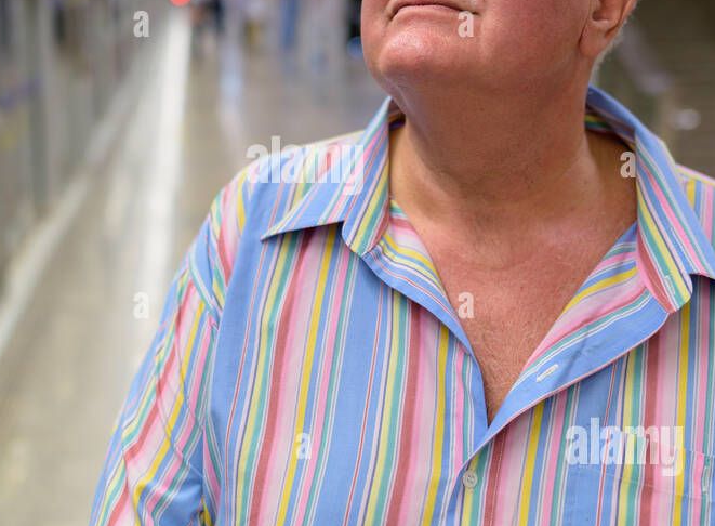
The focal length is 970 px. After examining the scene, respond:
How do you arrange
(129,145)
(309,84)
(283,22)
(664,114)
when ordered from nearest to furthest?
1. (664,114)
2. (129,145)
3. (309,84)
4. (283,22)

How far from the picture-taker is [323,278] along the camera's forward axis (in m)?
1.15

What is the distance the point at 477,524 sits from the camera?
1067 millimetres

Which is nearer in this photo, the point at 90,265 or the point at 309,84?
the point at 90,265

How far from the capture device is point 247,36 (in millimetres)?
31186

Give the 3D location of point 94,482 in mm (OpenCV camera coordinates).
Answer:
(-951, 790, 3514)

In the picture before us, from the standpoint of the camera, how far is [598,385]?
1.09m

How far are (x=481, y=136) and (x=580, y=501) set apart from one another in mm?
413

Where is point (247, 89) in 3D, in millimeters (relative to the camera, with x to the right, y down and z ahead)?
(-1951, -3066, 16977)

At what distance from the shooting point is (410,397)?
3.59ft

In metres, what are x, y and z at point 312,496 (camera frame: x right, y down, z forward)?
(-0.05, 0.25, 1.08)

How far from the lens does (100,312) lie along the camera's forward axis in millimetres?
5445

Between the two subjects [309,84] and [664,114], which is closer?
[664,114]

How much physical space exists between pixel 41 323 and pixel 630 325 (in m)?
4.71

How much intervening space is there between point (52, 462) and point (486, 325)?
2.97 meters

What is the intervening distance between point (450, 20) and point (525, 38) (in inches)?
3.3

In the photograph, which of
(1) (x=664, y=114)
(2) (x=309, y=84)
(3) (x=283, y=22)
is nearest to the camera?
(1) (x=664, y=114)

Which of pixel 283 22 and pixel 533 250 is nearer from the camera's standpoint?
pixel 533 250

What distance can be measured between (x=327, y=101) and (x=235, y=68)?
28.9 ft

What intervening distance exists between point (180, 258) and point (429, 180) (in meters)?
5.21

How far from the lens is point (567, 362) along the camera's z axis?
1.08 metres

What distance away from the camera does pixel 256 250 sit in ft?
3.82

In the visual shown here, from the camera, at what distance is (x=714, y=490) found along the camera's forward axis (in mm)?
1084
